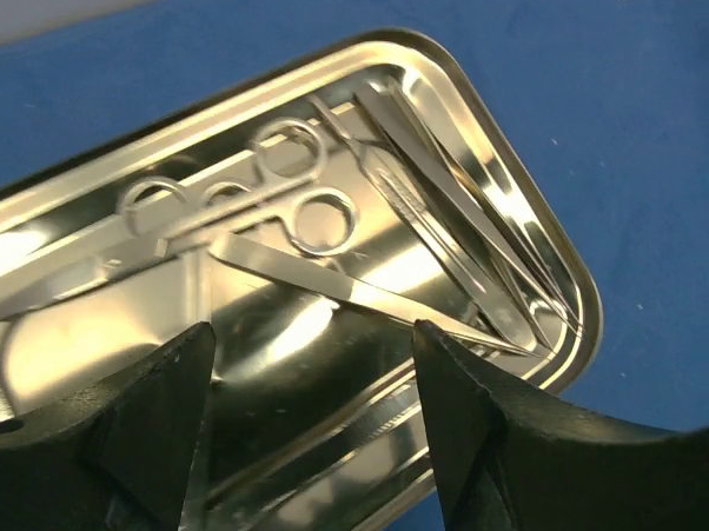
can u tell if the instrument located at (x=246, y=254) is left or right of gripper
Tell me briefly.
Left, as far as I can tell.

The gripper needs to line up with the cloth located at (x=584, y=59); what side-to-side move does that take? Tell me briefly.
Something like 12.7 cm to the right.

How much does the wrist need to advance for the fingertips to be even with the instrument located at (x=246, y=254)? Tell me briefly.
It's 3.2 cm.

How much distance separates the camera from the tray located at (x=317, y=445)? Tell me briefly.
The tray sits about 16.2 cm away.

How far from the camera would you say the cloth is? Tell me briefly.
Estimated at 21.8 cm.

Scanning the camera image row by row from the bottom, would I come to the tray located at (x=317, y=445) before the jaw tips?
Yes.

